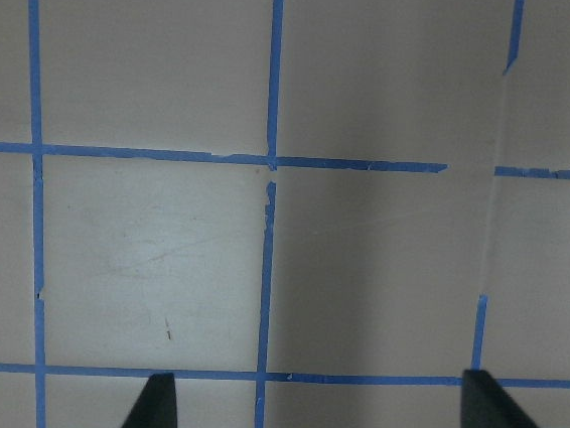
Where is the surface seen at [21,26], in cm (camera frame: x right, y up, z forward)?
(-25.9, 18.5, 45.5)

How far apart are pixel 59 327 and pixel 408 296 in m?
0.378

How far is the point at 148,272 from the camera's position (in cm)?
49.6

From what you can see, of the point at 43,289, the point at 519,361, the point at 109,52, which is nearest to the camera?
the point at 109,52

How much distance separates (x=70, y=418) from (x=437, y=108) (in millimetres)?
520

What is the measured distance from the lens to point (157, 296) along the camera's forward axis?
1.640 ft

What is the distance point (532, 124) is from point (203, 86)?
13.47 inches

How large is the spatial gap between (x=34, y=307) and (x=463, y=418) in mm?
478

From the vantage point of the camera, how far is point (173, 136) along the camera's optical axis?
477 millimetres

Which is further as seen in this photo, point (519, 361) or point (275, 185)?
point (519, 361)

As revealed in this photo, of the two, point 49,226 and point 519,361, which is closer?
point 49,226

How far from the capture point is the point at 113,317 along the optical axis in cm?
50.1

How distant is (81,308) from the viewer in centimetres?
49.8

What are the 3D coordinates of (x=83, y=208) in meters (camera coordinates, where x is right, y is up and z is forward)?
(-0.210, 0.005, 0.483)

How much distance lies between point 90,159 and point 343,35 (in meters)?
0.287

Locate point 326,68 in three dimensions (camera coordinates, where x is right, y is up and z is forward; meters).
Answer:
(0.042, 0.147, 0.474)

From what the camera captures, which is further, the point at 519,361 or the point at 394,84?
the point at 519,361

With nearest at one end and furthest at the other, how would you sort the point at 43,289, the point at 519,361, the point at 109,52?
the point at 109,52
the point at 43,289
the point at 519,361

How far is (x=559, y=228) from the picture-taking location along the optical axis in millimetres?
507

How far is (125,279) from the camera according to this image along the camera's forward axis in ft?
1.626

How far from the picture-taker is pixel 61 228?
19.10 inches

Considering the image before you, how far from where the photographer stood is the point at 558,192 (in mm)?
501

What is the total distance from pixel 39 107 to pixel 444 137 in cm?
41.4
